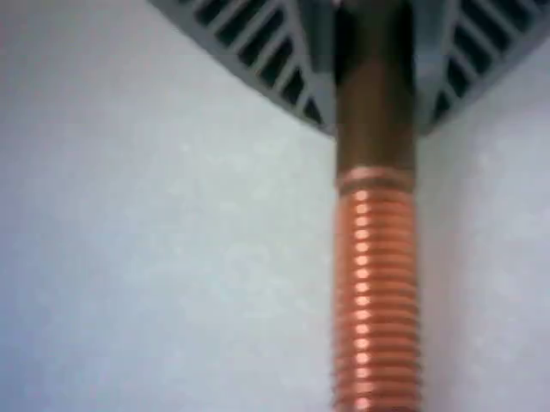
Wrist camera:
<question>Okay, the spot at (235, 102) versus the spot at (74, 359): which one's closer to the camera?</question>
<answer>the spot at (235, 102)</answer>
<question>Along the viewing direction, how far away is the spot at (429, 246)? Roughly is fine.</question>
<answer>172 millimetres</answer>
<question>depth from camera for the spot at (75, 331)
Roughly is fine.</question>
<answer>148 millimetres</answer>
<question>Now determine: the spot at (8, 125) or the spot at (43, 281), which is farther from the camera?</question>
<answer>the spot at (43, 281)</answer>
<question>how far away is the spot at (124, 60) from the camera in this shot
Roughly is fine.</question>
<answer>114 millimetres</answer>
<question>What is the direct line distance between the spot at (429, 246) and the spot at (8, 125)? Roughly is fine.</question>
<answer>162 millimetres</answer>
